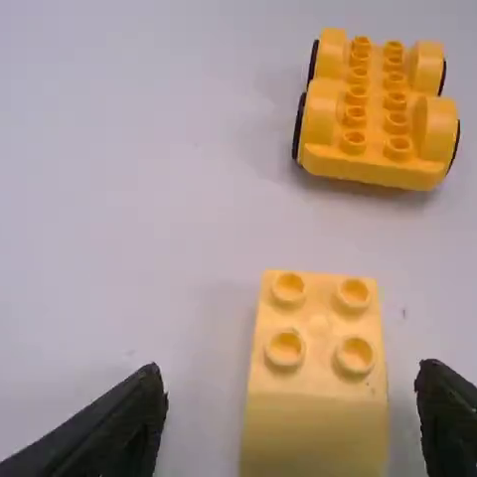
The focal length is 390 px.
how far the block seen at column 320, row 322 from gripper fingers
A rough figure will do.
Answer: 2cm.
